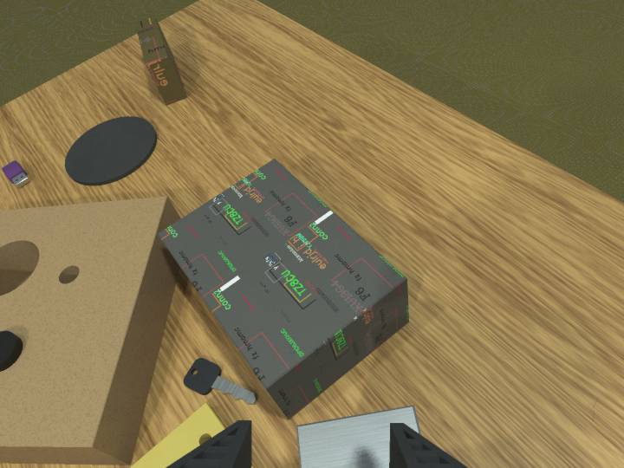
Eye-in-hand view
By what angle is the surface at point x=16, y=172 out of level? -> 7°
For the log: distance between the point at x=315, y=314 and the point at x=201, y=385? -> 0.095 m
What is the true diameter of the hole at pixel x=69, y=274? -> 0.014 m
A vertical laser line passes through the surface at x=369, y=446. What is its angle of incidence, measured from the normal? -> 0°
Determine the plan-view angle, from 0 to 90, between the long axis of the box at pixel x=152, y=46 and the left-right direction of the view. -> 70°
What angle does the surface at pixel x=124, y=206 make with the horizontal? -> 0°
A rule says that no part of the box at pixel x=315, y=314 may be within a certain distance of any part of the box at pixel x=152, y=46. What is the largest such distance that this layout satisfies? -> 0.192 m
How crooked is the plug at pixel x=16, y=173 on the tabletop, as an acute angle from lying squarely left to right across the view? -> 47°
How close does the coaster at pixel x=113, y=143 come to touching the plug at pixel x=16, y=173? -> 0.034 m
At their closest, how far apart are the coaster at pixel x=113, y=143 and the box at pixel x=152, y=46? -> 0.027 m
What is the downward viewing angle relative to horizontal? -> 52°
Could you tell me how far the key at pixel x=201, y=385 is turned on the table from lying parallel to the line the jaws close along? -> 26°
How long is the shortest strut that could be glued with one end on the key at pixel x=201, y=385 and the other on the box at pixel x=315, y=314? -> 0.007 m
